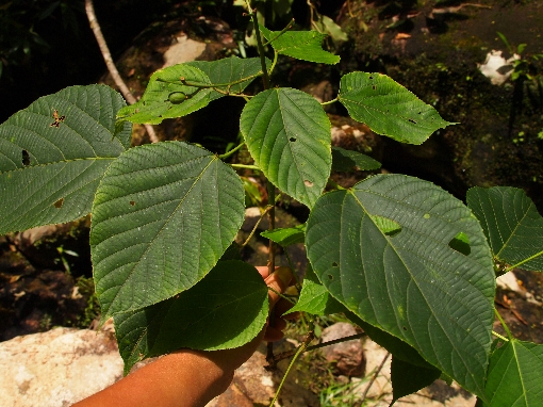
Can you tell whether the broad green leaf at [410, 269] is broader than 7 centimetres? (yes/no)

Yes

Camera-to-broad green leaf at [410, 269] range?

Approx. 47.5 centimetres

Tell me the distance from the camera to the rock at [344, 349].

Approx. 106.0 centimetres

